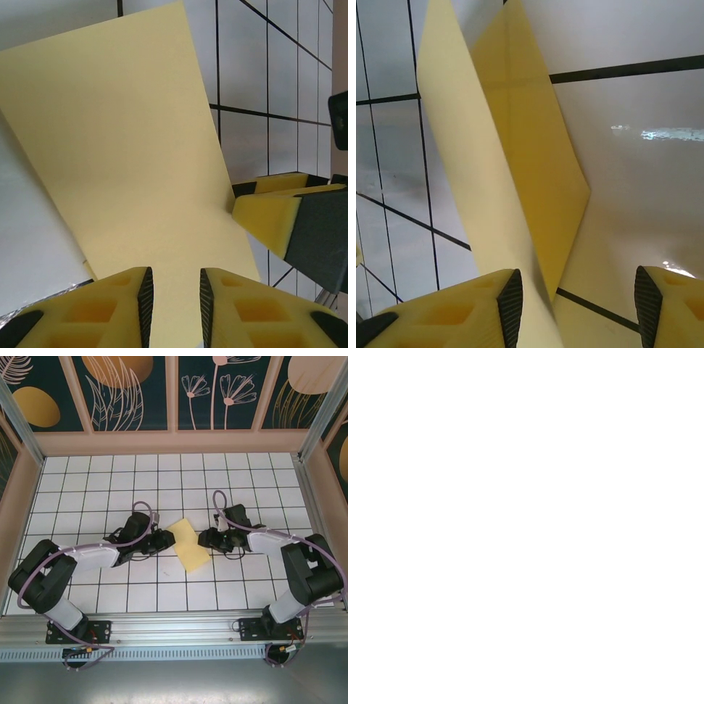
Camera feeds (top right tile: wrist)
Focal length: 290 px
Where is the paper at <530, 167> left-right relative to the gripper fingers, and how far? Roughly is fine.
left by 2 cm
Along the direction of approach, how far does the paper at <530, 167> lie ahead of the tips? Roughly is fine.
6 cm
